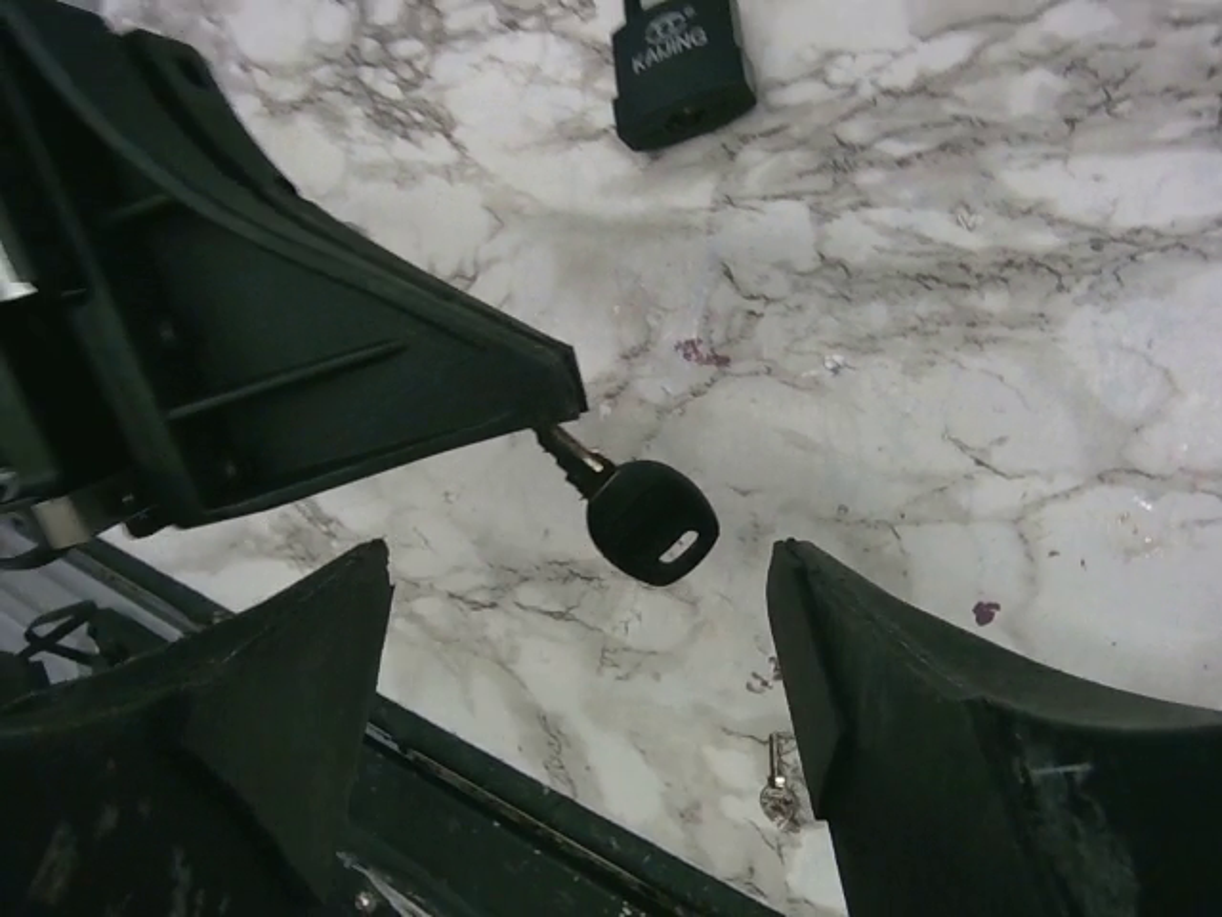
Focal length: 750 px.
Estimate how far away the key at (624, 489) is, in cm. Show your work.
Actual size ≈ 2.0 cm
Edges: (589, 526), (653, 461)
Size in pixels = √((653 - 589)² + (526 - 461)²) = 91 px
Distance = focal length × actual size / size in pixels = 750 × 2.0 / 91 = 16.5 cm
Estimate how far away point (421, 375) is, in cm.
15.5
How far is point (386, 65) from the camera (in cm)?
40.3
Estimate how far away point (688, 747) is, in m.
0.314
